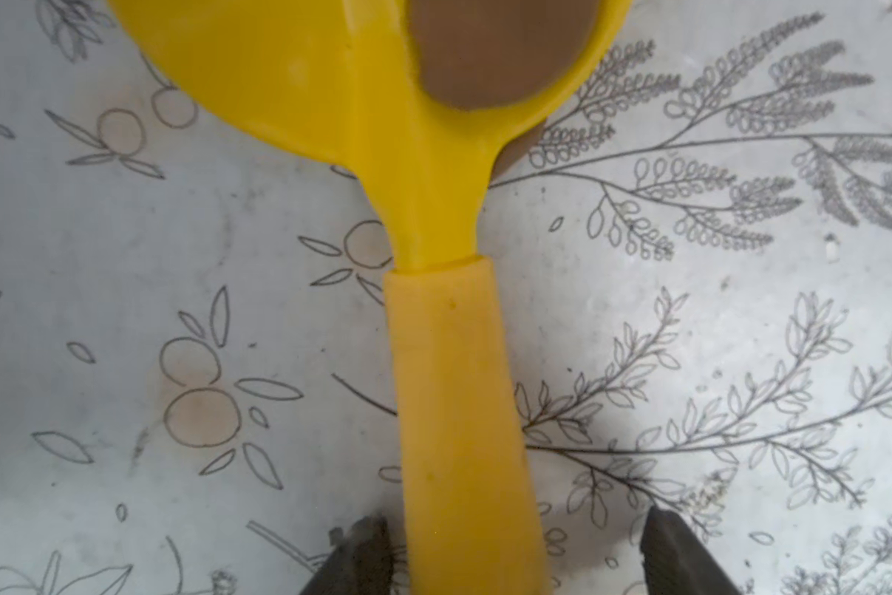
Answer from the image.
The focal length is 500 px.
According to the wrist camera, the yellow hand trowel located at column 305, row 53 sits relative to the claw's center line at 8.0 centimetres up.
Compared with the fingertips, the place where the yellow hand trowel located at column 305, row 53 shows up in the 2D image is higher.
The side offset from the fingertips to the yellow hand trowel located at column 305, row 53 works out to 2.8 centimetres to the left.
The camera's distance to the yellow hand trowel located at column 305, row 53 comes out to 6.7 centimetres.
